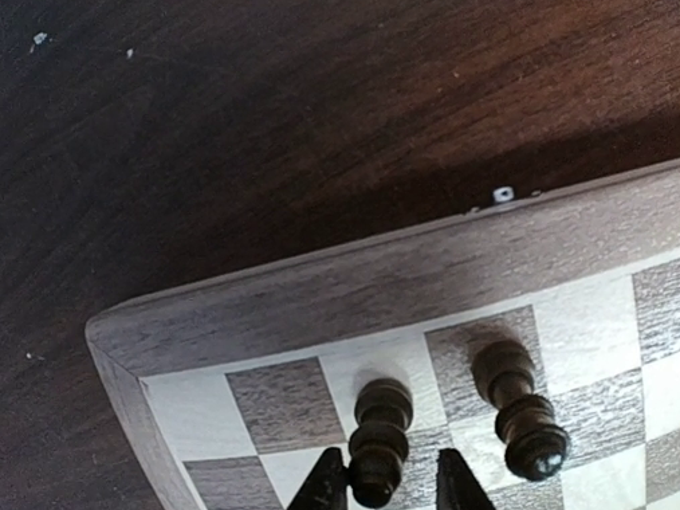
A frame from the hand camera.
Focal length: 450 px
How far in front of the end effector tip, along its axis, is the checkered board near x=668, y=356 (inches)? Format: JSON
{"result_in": 1.2}
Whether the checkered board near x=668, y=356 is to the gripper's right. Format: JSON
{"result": true}
